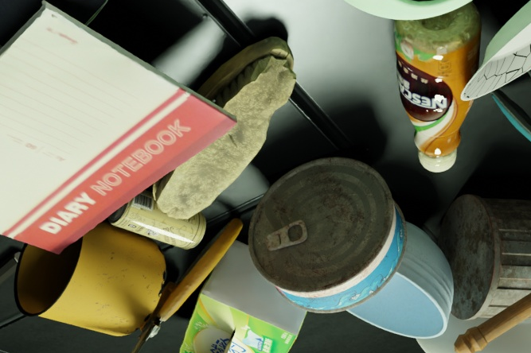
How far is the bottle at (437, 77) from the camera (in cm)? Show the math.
Endpoints: (434, 16), (447, 170)
Real size ≈ 11.8 cm
Size in pixels = √((447 − 434)² + (170 − 16)²) = 155 px
Focal length ≈ 730 px
Depth = focal length × real size / size in pixels = 730 × 11.8 / 155 = 55.6 cm
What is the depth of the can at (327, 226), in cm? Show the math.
Endpoints: (248, 235), (406, 235)
Real size ≈ 13.6 cm
Size in pixels = 406 − 248 = 158 px
Depth = focal length × real size / size in pixels = 730 × 13.6 / 158 = 62.8 cm
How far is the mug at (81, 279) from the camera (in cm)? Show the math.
Endpoints: (15, 279), (165, 279)
Real size ≈ 13.6 cm
Size in pixels = 165 − 15 = 150 px
Depth = focal length × real size / size in pixels = 730 × 13.6 / 150 = 66.2 cm
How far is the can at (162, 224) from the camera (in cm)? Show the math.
Endpoints: (121, 207), (204, 235)
Real size ≈ 7.8 cm
Size in pixels = √((204 − 121)² + (235 − 207)²) = 88 px
Depth = focal length × real size / size in pixels = 730 × 7.8 / 88 = 64.7 cm
